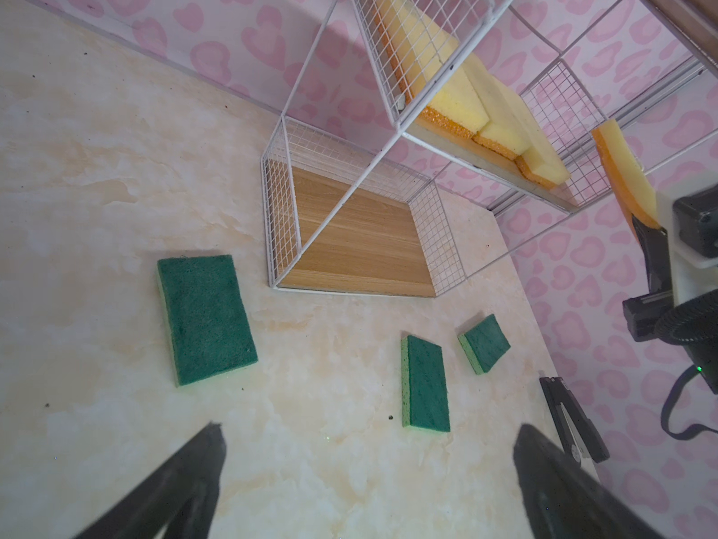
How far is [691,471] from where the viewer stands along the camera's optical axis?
550 millimetres

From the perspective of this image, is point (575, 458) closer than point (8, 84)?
No

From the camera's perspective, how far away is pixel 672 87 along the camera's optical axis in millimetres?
613

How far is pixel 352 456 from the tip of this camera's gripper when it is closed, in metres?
0.285

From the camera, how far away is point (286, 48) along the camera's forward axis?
468 mm

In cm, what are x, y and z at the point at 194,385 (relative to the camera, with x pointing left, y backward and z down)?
(15.3, -28.4, 10.1)

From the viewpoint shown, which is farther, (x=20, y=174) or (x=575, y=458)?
(x=575, y=458)

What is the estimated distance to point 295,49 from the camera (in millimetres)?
471

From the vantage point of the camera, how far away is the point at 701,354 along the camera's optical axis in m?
0.213

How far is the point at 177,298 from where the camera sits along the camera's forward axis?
288 millimetres

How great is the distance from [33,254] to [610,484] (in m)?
1.008

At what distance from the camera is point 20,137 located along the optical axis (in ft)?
0.956

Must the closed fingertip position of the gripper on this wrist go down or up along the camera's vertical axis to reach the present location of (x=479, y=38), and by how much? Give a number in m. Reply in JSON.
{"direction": "up", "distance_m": 0.168}

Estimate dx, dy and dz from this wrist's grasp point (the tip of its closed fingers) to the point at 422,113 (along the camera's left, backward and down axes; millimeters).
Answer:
(-44, -118, -154)

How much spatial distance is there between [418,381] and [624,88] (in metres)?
0.734

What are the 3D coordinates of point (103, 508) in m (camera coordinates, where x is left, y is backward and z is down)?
(0.184, -0.222, 0.162)

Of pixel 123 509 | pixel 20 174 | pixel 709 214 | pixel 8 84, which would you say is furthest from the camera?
pixel 8 84

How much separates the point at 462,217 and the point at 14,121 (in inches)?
29.62

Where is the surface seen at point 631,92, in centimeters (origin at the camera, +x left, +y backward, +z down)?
(-59.6, -64.3, -36.0)

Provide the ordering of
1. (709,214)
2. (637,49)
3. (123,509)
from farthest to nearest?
(637,49) > (709,214) > (123,509)

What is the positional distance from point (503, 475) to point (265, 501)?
1.217 ft

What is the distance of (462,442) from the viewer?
440 millimetres

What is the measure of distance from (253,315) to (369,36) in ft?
0.913

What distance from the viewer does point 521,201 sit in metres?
0.873

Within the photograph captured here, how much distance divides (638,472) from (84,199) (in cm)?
100.6

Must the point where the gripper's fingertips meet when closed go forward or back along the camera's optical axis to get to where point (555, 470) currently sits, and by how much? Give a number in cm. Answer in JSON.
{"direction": "back", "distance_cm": 2.2}
